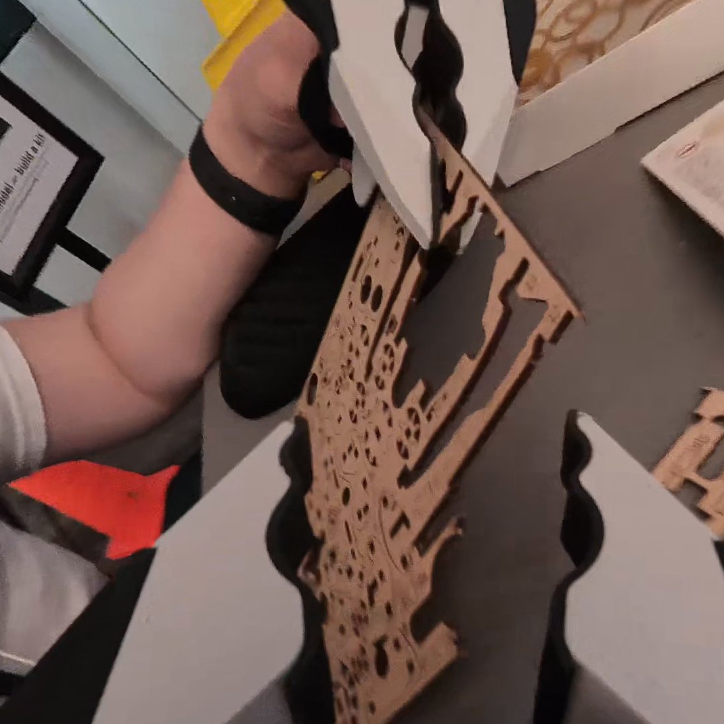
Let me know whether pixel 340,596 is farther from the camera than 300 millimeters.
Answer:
no
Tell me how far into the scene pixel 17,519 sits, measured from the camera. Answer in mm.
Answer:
About 1867 millimeters from the camera.
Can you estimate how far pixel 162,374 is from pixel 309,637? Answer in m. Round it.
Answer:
0.37 meters
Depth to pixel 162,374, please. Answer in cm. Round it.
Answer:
Close to 41 centimeters.
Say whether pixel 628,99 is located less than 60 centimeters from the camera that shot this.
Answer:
yes
